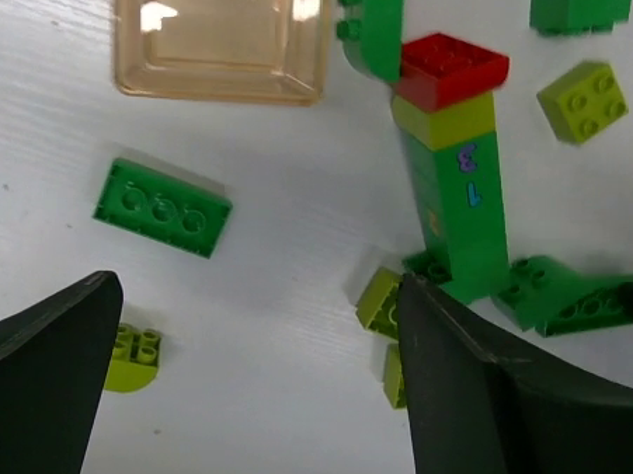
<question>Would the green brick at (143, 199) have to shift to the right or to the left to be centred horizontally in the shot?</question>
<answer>Right</answer>
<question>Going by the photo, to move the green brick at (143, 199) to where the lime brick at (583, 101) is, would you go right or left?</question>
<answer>Right</answer>
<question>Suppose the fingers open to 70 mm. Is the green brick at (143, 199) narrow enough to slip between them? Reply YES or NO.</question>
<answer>YES</answer>
